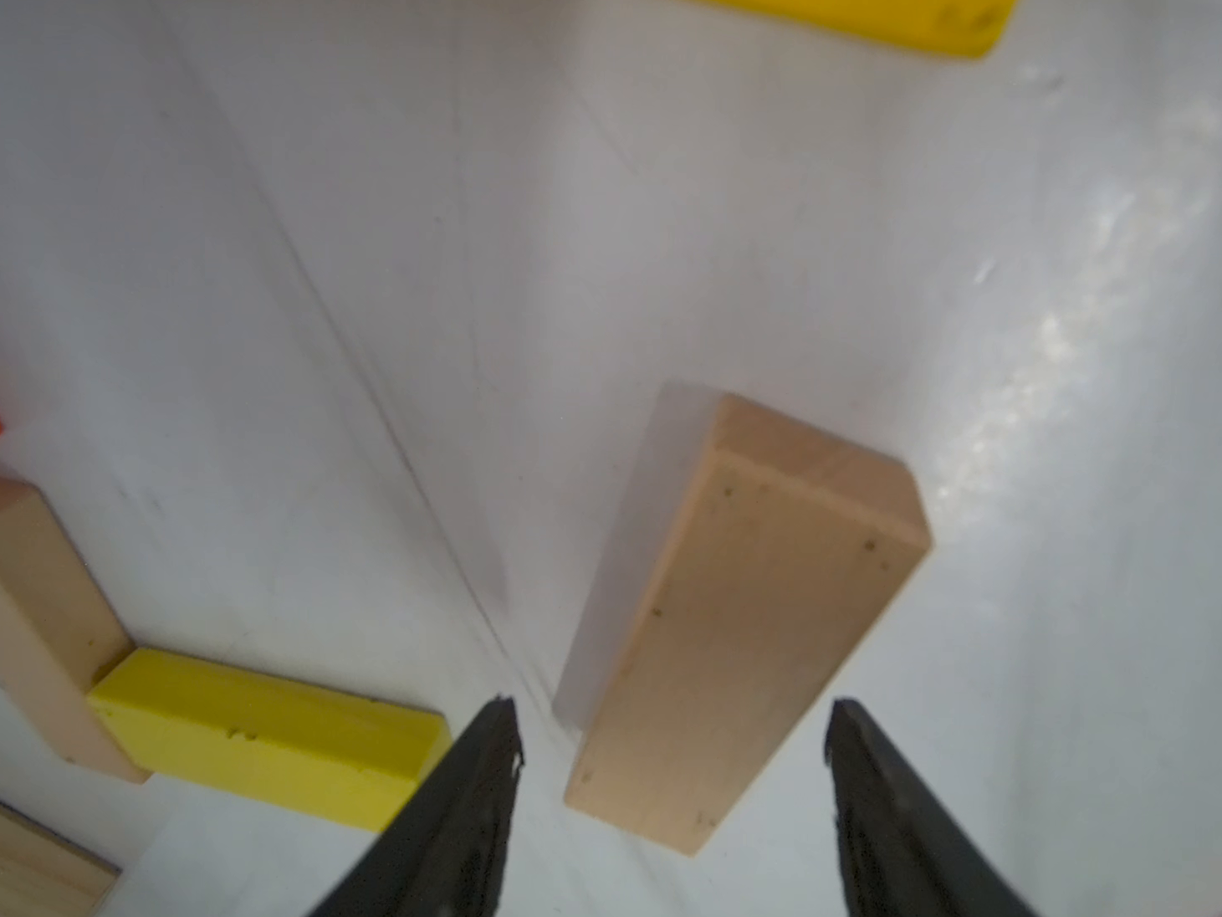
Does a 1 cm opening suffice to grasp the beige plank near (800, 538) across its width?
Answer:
no
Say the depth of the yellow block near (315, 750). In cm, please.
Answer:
12.6 cm
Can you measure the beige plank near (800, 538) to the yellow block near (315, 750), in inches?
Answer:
4.9 in
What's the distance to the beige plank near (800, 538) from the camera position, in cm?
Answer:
7.0 cm
